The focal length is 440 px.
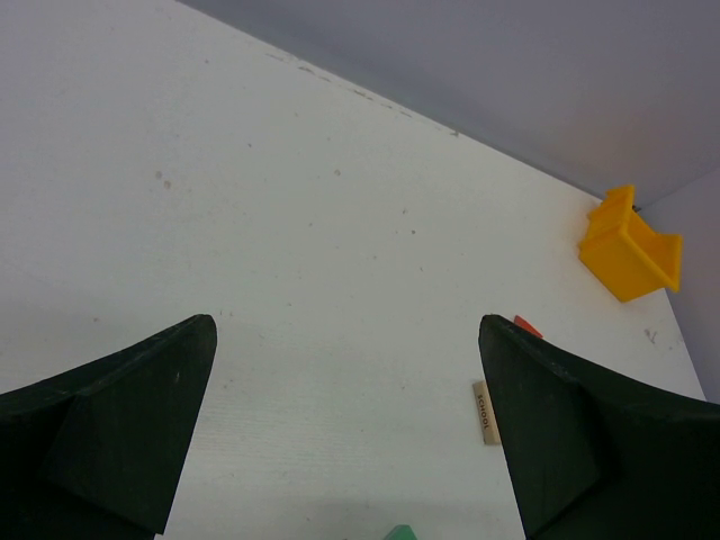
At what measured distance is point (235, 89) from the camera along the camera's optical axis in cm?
46.5

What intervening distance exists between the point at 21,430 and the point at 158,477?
0.051m

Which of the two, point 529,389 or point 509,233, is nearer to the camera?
point 529,389

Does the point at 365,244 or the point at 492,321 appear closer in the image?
the point at 492,321

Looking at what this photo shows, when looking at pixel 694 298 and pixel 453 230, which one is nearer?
pixel 453 230

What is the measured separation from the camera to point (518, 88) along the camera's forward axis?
62.4cm

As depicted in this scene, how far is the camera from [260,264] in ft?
1.281

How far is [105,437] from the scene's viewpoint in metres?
0.088

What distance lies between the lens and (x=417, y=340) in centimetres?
43.9

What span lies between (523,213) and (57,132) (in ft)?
1.822

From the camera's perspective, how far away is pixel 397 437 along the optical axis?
38.2 centimetres

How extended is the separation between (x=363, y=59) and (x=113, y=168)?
0.361m

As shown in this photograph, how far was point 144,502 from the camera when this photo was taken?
0.104 metres

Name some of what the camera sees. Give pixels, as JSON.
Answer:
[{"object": "tan block", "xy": [485, 413]}, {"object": "red block", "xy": [528, 326]}]

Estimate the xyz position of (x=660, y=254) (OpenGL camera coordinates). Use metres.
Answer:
(0.454, 0.029, -0.670)

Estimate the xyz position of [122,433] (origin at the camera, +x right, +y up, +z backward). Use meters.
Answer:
(-0.053, -0.035, -0.094)

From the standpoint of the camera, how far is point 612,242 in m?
0.607

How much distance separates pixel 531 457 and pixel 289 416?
26.8 centimetres
